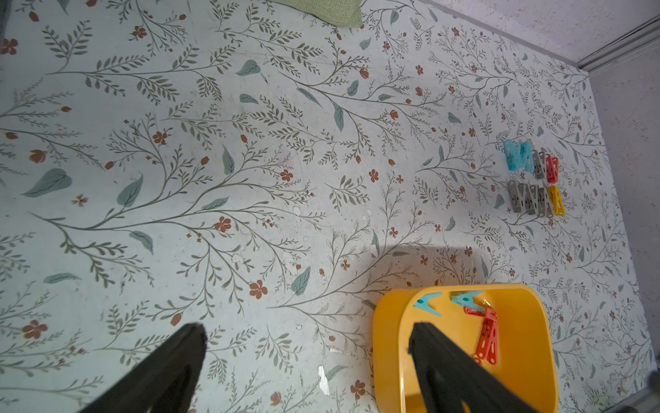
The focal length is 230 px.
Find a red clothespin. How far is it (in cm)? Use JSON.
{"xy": [551, 161], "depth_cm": 51.2}
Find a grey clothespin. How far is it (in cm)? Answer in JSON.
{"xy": [514, 194], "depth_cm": 44.6}
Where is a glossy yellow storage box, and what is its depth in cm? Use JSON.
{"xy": [523, 369], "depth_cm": 33.2}
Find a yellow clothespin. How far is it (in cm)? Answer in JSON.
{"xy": [553, 191], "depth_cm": 49.1}
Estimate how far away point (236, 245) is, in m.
0.257
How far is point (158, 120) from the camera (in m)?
0.249
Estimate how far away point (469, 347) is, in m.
0.342
